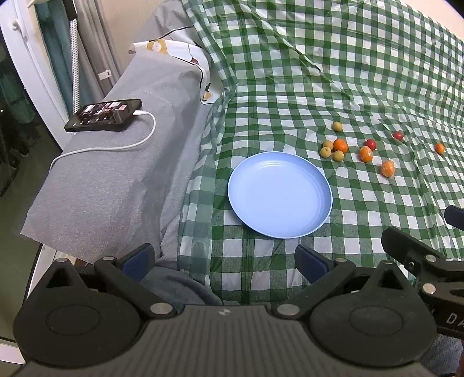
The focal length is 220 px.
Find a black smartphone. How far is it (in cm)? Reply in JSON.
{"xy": [110, 115], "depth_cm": 31.2}
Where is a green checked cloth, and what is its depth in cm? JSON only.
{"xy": [298, 65], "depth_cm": 56.7}
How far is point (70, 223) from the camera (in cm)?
22.0
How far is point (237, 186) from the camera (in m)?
0.41
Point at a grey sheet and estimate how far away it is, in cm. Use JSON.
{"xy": [99, 204], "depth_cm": 24.8}
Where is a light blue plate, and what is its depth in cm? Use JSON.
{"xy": [279, 194], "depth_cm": 40.3}
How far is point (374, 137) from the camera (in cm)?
48.6
